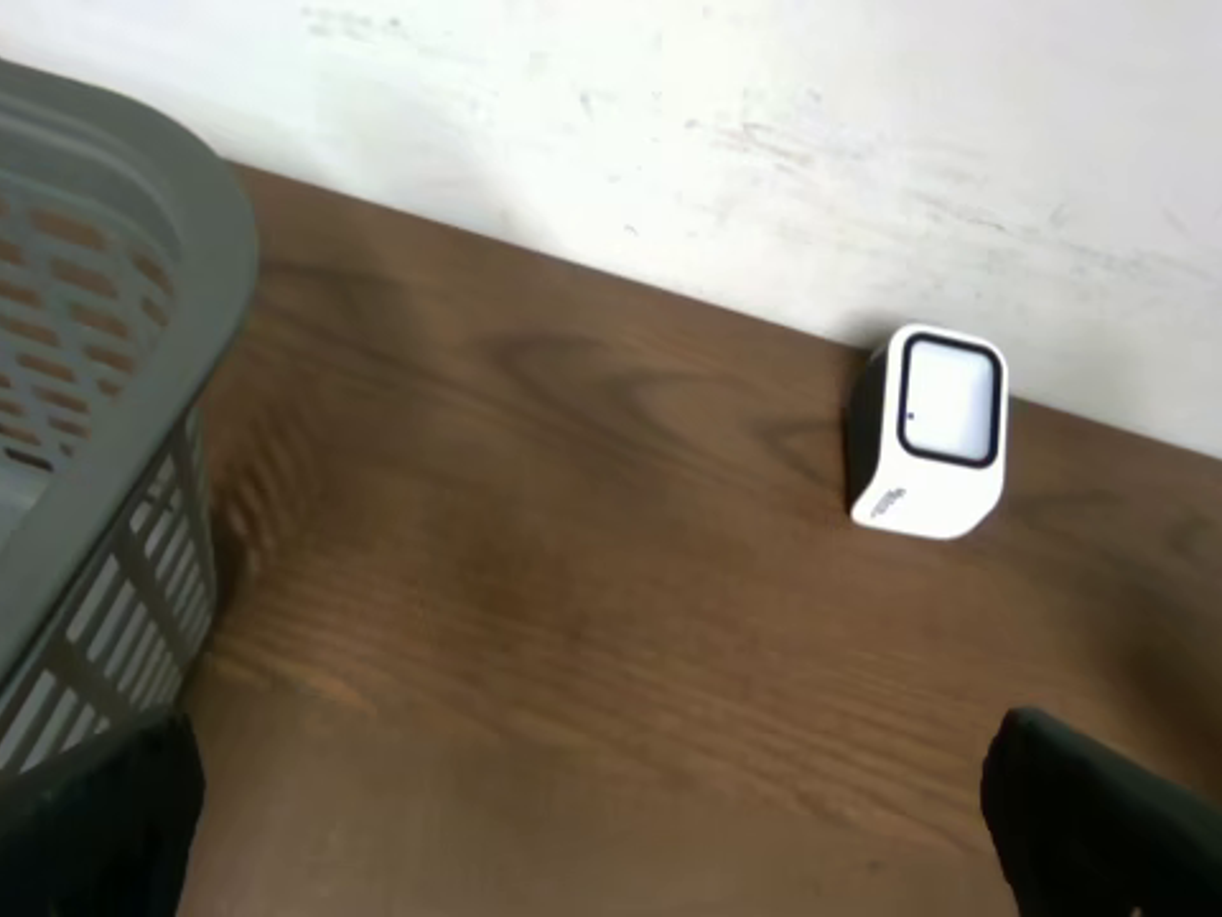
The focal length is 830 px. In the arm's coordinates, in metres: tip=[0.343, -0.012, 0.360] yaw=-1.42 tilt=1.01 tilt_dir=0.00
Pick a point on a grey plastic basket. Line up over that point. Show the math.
Grey plastic basket: pixel (11, 245)
Going straight down, the gripper lands at: (406, 901)
Error right in the picture ≈ -0.195 m
Error up in the picture ≈ 0.224 m
Picture right, in the arm's axes = (cos(yaw), sin(yaw)) = (cos(-1.42), sin(-1.42)) = (0.150, -0.989)
Picture up, in the arm's axes = (-sin(yaw), cos(yaw)) = (0.989, 0.150)
Move = error right × picture right + error up × picture up = -0.195 × (0.150, -0.989) + 0.224 × (0.989, 0.150) = (0.192, 0.226) m
Goal = tip + move = (0.343, -0.012) + (0.192, 0.226) = (0.535, 0.214) m
Distance to move = √(0.192² + 0.226²) = 0.297 m
Lined up to begin with (within 0.02 m)? 0.297 ≥ 0.02, so no
